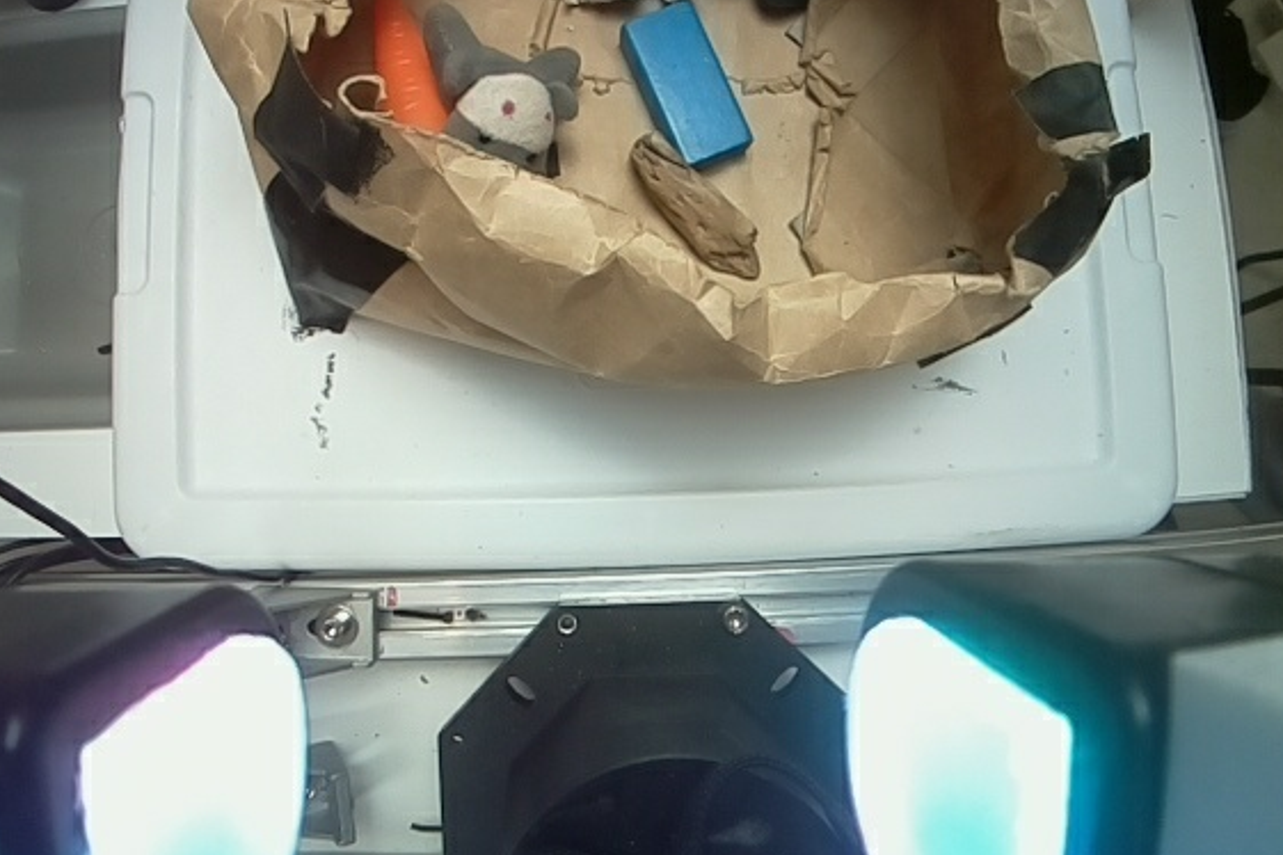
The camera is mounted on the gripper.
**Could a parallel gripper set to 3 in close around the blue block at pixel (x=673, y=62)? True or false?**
True.

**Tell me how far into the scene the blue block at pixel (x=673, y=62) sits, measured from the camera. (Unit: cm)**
28.4

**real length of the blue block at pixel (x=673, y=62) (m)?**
0.061

